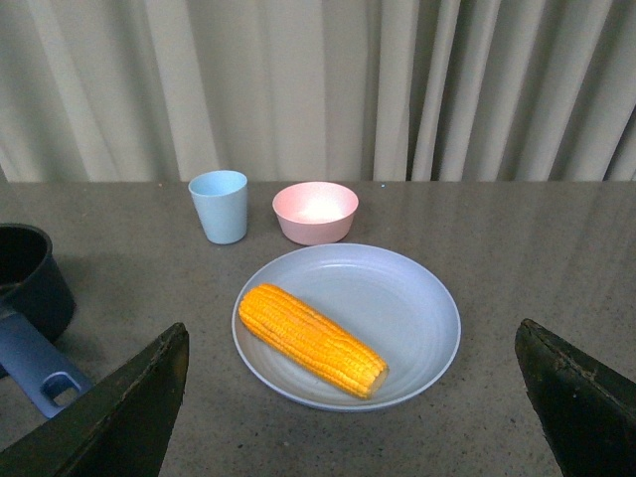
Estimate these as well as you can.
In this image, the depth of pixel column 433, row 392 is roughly 14.0 in.
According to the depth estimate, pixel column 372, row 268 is 19.2 in from the camera.
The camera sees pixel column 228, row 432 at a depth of 12.9 in.
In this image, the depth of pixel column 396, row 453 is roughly 12.2 in.
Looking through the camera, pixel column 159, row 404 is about 3.3 in away.
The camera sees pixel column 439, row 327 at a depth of 15.9 in.
